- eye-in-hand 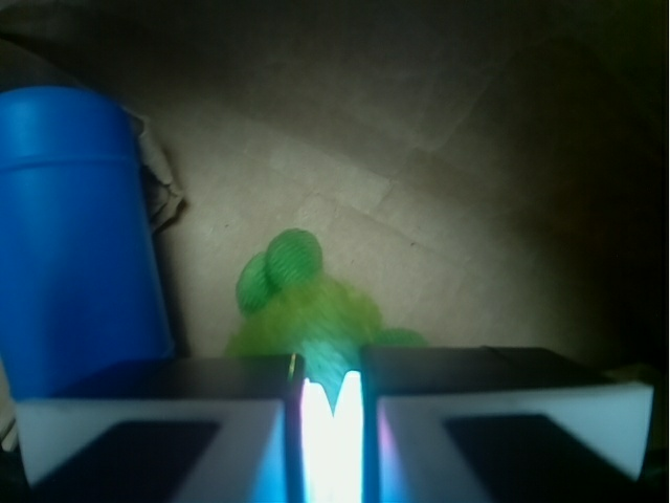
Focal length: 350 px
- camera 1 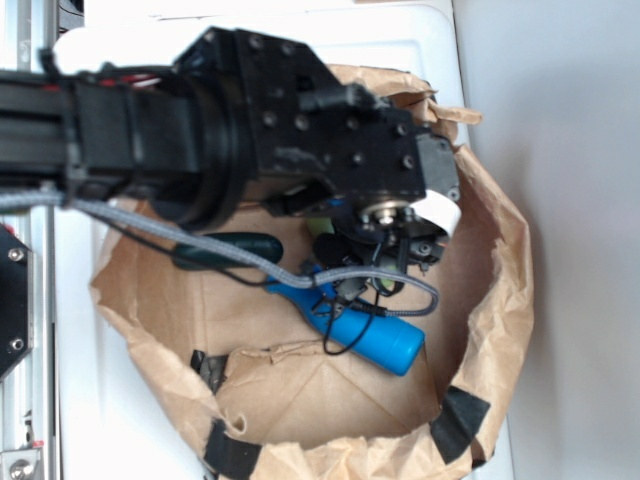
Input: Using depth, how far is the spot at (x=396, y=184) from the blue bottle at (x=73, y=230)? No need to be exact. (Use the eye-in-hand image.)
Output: 0.07 m
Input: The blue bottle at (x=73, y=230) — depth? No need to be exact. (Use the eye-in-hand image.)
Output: 0.06 m
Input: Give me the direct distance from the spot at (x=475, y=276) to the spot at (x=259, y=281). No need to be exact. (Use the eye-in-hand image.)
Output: 0.06 m
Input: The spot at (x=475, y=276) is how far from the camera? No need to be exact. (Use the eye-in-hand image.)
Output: 0.09 m
